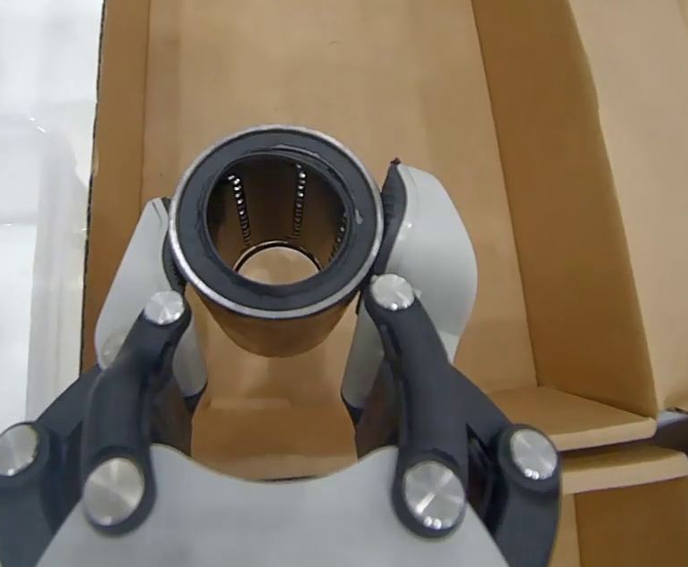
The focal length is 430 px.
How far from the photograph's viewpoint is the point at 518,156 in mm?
234

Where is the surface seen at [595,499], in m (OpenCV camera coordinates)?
(0.118, 0.102, 0.229)

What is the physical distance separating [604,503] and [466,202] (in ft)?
0.512

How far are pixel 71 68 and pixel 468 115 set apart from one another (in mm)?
232

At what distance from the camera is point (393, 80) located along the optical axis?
0.239m

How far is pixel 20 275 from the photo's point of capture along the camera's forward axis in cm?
19.7

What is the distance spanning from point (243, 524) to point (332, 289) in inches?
2.00

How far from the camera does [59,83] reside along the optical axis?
8.15 inches

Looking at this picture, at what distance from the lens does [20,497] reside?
63 millimetres

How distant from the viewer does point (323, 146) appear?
0.352ft

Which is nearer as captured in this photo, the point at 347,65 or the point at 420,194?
the point at 420,194

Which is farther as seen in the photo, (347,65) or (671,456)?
(347,65)

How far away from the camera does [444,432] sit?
0.239 ft

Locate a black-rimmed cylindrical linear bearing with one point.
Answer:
[277, 223]

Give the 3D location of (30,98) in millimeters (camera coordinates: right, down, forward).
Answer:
(-175, -100, 203)

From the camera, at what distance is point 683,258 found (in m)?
0.209

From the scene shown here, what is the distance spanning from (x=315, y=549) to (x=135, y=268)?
0.227ft

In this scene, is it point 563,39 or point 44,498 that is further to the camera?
point 563,39
